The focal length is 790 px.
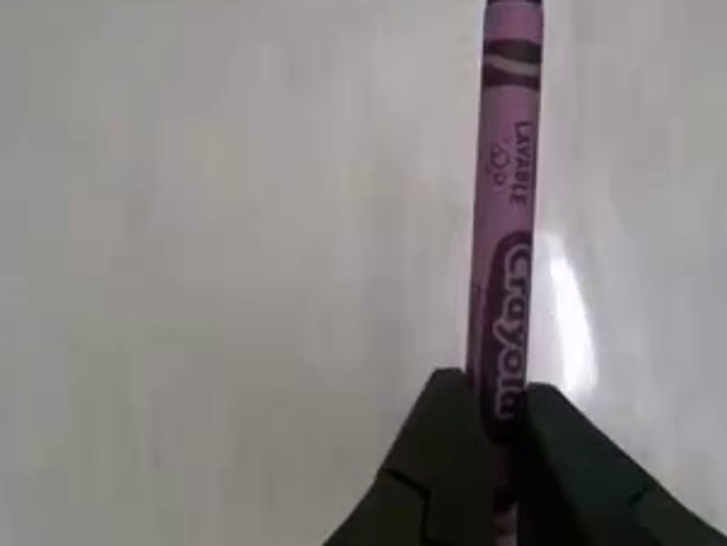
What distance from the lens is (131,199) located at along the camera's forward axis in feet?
0.638

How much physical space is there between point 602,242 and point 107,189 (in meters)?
0.123

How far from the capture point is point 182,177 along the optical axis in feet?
0.641

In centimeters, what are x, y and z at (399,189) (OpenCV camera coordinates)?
(1.0, -2.1, 19.6)

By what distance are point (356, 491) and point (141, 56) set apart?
0.382 feet

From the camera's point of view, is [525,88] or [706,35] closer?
[525,88]

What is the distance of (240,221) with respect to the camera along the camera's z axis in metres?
0.194

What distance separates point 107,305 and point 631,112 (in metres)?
0.136

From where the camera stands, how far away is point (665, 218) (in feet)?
0.633

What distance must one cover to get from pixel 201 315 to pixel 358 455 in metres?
0.050

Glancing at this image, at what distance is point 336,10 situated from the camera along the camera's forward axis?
0.647 ft

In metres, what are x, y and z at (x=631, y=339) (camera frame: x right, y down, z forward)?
(0.067, 0.016, 0.189)

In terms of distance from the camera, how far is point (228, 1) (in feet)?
0.642

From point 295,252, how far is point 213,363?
3.3 centimetres

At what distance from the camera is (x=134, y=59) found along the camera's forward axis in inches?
7.71

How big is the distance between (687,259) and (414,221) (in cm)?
7.0

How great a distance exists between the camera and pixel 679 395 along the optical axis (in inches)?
7.33

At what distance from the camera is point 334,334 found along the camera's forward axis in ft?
0.618

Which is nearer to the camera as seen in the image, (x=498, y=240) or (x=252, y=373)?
(x=498, y=240)

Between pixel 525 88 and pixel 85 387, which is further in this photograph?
pixel 85 387

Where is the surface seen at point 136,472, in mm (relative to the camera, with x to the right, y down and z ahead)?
(-51, 45, 179)
